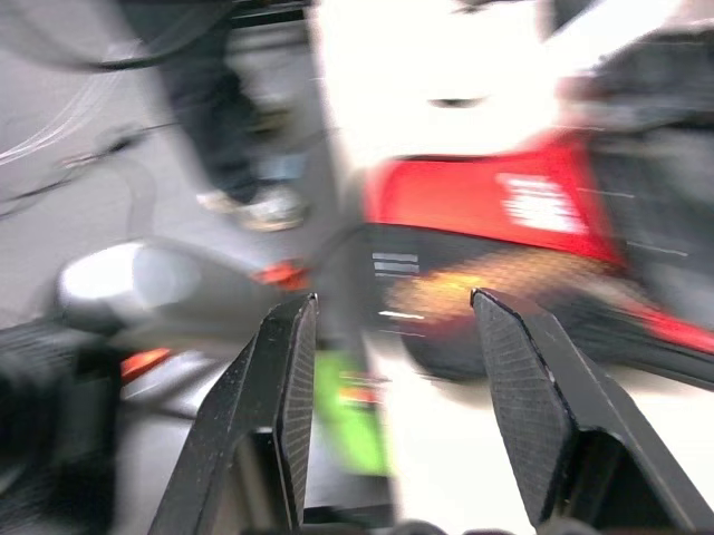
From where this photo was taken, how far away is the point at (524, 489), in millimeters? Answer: Around 75 millimetres
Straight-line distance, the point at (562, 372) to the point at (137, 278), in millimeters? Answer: Around 354 millimetres
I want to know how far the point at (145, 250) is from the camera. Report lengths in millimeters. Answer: Around 369 millimetres
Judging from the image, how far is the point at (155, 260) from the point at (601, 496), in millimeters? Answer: Around 368 millimetres
